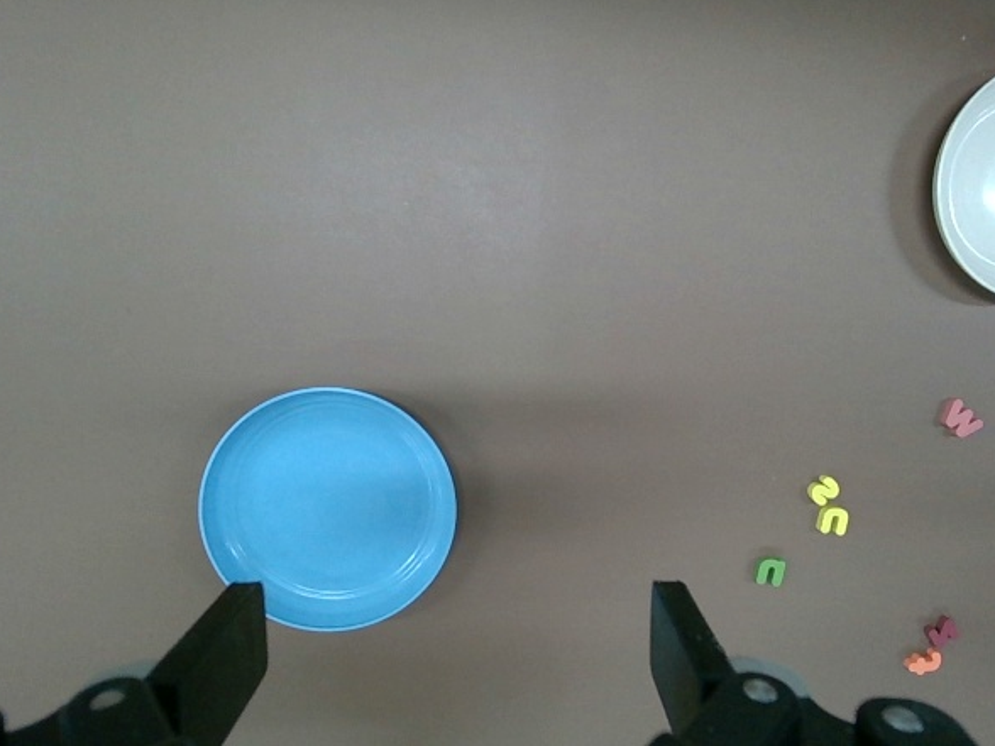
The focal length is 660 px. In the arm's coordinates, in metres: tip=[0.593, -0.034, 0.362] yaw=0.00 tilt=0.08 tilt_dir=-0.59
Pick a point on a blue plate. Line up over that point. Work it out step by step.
Blue plate: at (329, 511)
Where the gripper would land: (456, 363)
Offset right in the image ≈ -0.107 m
Offset up in the image ≈ -0.117 m
Image right, in the arm's axes = (cos(yaw), sin(yaw)) = (cos(0.00), sin(0.00)) = (1.000, 0.000)
Image up, in the arm's axes = (-sin(yaw), cos(yaw)) = (0.000, 1.000)
Move = offset right · image right + offset up · image up = -0.107 · (1.000, 0.000) + (-0.117) · (0.000, 1.000) = (-0.107, -0.117) m
Goal = tip + move = (0.593, -0.034) + (-0.107, -0.117) = (0.486, -0.151) m
Length of the move = √((-0.107)² + (-0.117)²) = 0.159 m
Lined up already (within 0.02 m)? 0.159 ≥ 0.02, so no
